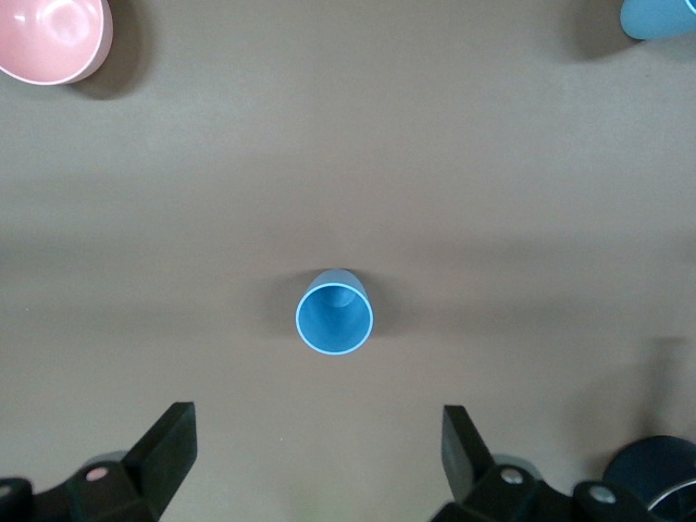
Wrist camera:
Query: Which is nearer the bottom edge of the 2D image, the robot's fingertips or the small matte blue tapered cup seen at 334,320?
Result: The robot's fingertips
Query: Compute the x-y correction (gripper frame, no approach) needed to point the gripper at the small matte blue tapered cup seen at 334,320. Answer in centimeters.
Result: Left: 0.5cm, then down: 4.7cm
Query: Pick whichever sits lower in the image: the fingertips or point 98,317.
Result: The fingertips
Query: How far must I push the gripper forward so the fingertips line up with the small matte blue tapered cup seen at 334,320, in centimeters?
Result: About 33.3cm
